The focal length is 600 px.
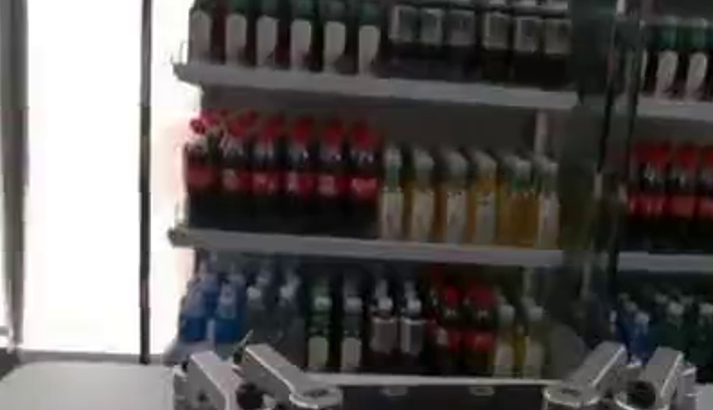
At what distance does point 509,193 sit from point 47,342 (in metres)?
1.635

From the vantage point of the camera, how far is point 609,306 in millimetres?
1281

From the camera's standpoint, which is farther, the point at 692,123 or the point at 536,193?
the point at 692,123

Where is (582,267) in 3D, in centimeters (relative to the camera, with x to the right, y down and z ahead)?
(49.6, 13.5, 127.2)

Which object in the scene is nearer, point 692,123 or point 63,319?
point 692,123

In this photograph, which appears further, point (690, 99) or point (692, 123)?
point (692, 123)

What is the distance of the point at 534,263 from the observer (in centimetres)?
133.7

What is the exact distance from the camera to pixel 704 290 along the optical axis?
5.045 ft

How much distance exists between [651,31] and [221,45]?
38.50 inches

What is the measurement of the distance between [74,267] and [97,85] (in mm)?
600

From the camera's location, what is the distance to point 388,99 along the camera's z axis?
64.29 inches

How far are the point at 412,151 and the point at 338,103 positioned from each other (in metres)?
0.322

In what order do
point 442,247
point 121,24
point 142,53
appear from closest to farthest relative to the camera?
point 142,53 → point 442,247 → point 121,24

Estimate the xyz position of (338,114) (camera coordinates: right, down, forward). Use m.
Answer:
(-0.047, -0.250, 1.635)

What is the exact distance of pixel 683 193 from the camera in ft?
4.418

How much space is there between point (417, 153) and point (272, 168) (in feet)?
1.105

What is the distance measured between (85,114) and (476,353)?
1406 mm

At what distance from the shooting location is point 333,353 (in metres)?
1.404

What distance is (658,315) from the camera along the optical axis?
1399 mm

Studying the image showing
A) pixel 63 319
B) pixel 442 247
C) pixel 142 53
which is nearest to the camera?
pixel 142 53

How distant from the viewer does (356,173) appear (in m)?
1.330

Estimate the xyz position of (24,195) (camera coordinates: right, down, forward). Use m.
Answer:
(-1.052, -0.033, 1.938)

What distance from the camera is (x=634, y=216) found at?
136.4 cm
